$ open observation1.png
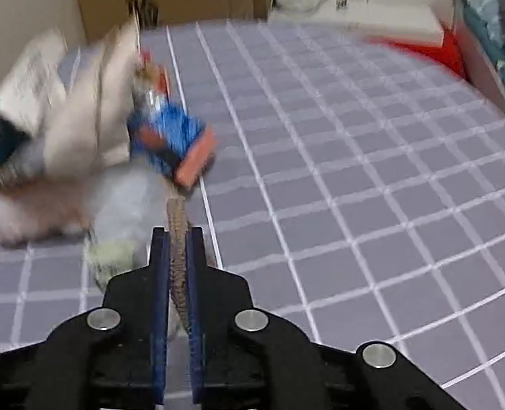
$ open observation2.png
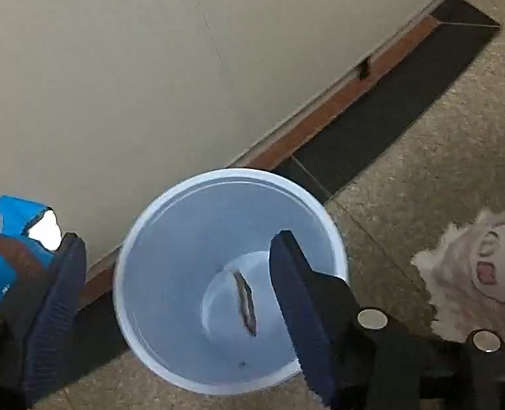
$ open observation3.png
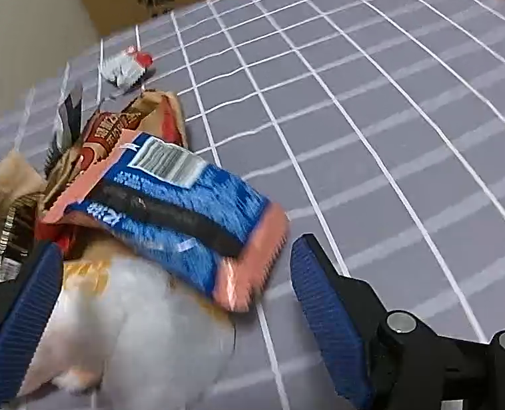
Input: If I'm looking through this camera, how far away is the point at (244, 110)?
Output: Its depth is about 249 mm.
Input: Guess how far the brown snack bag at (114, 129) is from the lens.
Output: The camera is 190 mm from the brown snack bag at (114, 129).
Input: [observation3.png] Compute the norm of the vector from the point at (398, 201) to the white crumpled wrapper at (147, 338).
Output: That's roughly 122 mm.
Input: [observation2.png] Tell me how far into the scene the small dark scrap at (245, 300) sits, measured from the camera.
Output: Maybe 627 mm.
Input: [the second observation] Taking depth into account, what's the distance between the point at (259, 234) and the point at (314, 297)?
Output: 505 mm
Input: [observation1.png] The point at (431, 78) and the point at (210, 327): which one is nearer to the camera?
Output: Closer: the point at (210, 327)
